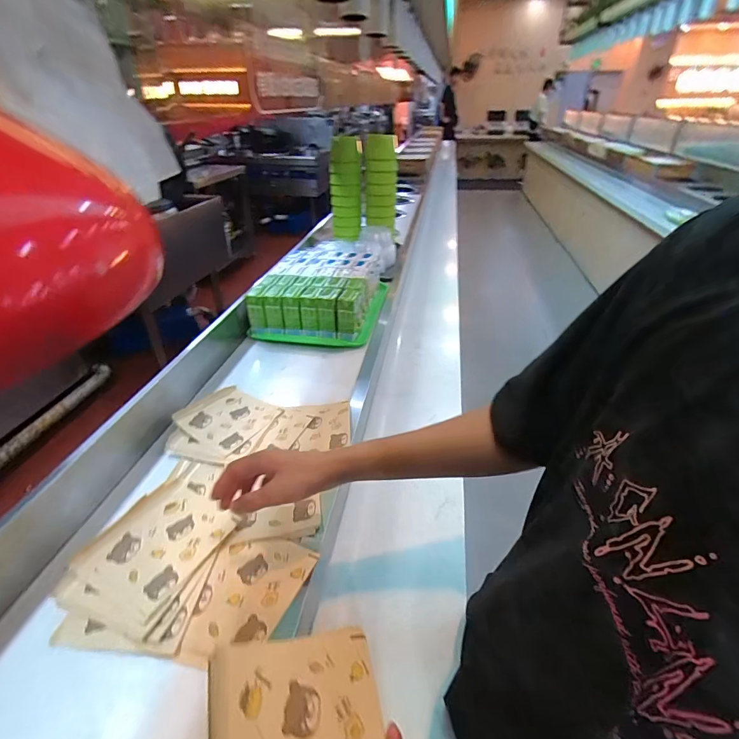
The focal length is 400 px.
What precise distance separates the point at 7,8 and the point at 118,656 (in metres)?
0.631

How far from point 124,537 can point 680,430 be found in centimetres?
60.5

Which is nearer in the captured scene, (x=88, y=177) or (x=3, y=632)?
(x=88, y=177)

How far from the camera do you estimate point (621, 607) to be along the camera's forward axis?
9.07 inches

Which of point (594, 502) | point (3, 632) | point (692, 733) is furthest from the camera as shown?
point (3, 632)

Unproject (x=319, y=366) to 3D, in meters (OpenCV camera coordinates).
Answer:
(-0.110, -0.008, 0.879)

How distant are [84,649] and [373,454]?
0.369 metres

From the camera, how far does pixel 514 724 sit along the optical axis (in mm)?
271

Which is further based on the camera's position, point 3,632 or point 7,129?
point 3,632

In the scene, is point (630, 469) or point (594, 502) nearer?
point (630, 469)

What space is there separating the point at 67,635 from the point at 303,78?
141.5 cm

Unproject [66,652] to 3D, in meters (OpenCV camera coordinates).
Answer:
(-0.318, 0.297, 0.420)

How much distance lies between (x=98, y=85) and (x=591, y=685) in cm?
69.9

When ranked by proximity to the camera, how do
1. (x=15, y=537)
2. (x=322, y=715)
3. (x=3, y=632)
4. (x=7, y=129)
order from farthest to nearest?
(x=15, y=537) → (x=3, y=632) → (x=322, y=715) → (x=7, y=129)

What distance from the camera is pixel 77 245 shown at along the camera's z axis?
20.3 cm

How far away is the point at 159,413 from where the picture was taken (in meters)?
0.782

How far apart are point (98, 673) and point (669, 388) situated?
56.0 cm

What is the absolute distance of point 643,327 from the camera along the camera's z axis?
0.871 ft

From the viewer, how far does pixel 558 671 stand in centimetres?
25.2

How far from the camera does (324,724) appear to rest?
0.325m

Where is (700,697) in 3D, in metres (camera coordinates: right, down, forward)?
(0.142, 0.141, 0.172)

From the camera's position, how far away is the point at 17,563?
20.54 inches

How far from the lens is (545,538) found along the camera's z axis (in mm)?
320
